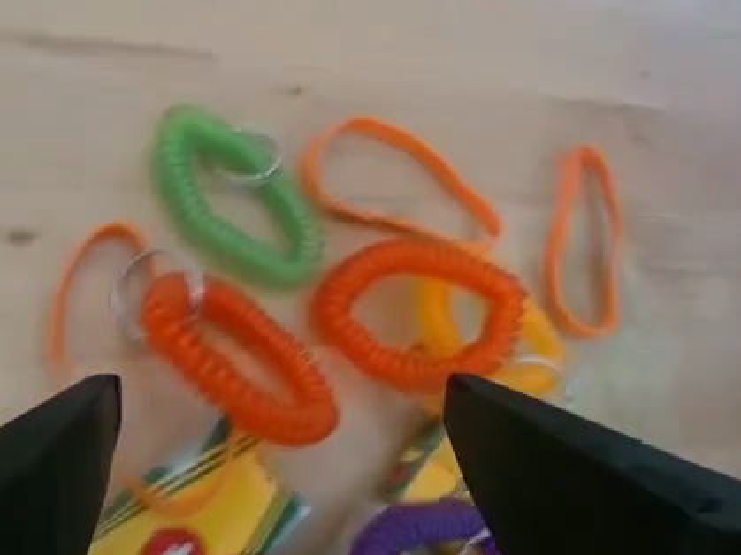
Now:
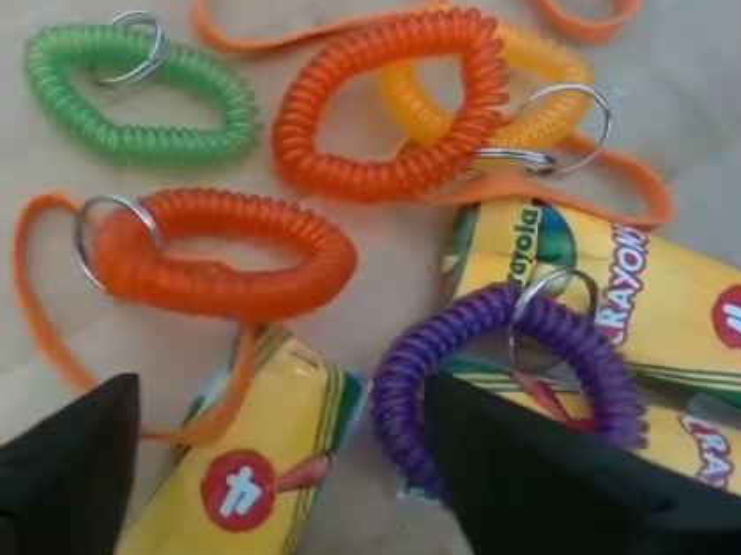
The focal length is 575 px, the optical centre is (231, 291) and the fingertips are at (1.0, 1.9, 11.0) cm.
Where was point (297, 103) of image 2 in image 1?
[353, 271]
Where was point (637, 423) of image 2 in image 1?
out of view
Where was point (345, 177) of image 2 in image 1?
[365, 349]
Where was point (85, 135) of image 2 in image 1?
[182, 207]
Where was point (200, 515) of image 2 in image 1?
out of view
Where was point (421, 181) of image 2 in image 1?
[421, 383]
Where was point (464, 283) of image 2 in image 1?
[417, 481]
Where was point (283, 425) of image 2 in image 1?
[228, 518]
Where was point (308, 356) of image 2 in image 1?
[267, 468]
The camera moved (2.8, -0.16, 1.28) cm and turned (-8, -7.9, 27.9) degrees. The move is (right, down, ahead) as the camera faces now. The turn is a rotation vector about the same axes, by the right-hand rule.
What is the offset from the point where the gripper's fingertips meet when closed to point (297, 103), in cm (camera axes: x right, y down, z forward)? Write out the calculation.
Same point in image 1: (353, 271)
Lens distortion: small
Corrected for the turn = (353, 271) rotated by (8, 7.9, -27.9) degrees = (394, 112)
Disparity in x = 394 - 297 = 97 px
Pixels from centre = 394 - 231 = 163 px
Depth = (focal length * move right - pixels from centre * move ahead) / disparity = (575 * 2.8 - 163 * 1.28) / 97 = (1610 - 208.64) / 97 = 1401.36 / 97 = 14.4 cm
Right of the camera = (x - centre x) * depth / focal length = (297 - 231) * 14.4 / 575 = 1.7 cm
Down from the camera = (y - centre y) * depth / focal length = (103 - 291) * 14.4 / 575 = -4.7 cm
Offset = (right, down, depth) - fingertips = (1.7, -4.7, 14.4) - (1.0, 1.9, 11.0) = (0.7, -6.6, 3.4) cm
Between the fingers? no
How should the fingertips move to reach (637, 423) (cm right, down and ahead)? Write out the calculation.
Same point in image 1: out of view, so can't triangulate
Depth ~ 11.8 cm
Right of the camera ~ 8.5 cm
Down from the camera ~ 2.7 cm
Offset = (right, down, depth) - fingertips = (8.5, 2.7, 11.8) - (1.0, 1.9, 11.0) = (7.5, 0.8, 0.8) cm
Between the fingers? no
